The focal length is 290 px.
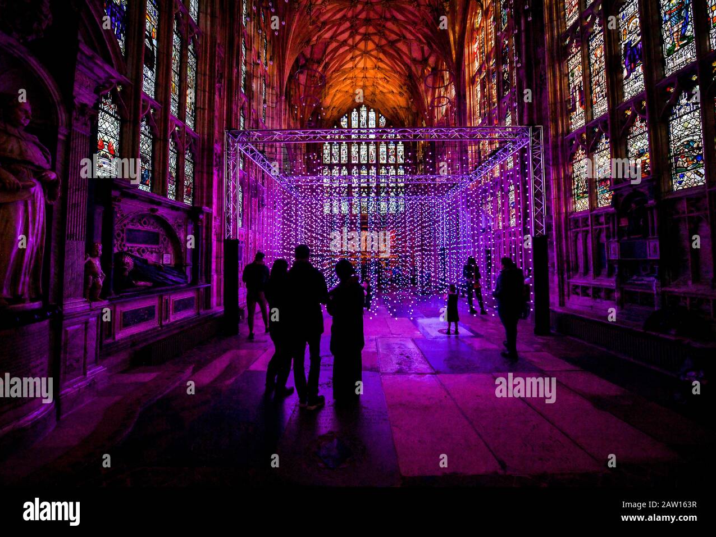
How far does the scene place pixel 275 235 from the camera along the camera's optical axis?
13866 mm

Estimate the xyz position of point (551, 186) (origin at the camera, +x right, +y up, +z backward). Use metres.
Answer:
(5.41, 2.28, -8.04)

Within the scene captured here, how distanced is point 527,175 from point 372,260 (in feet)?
39.5

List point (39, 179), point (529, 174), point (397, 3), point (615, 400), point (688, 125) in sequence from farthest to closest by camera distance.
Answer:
1. point (397, 3)
2. point (529, 174)
3. point (688, 125)
4. point (615, 400)
5. point (39, 179)

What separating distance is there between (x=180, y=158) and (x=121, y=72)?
3502 mm

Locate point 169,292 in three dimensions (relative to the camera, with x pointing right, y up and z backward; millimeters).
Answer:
(-3922, -498, -6057)

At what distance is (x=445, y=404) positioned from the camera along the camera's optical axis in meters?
3.42

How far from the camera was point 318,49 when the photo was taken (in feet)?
71.4

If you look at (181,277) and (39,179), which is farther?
(181,277)

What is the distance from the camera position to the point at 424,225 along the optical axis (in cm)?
1808

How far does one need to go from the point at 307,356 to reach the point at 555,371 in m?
4.10

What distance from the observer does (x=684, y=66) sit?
5.03 m

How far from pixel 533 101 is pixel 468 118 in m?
6.85

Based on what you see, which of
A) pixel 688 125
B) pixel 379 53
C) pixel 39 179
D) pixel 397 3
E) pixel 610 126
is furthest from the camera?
pixel 379 53

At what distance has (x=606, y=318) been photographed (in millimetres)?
6132

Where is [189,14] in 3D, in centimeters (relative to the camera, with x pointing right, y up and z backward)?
(-432, 651, -747)

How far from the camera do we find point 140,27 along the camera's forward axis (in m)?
5.46

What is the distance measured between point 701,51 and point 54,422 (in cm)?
1022

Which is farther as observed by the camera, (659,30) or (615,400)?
(659,30)

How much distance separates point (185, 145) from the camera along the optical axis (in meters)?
7.16

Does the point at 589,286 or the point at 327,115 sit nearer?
the point at 589,286

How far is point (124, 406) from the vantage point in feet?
11.2

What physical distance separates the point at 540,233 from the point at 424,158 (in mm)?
18791
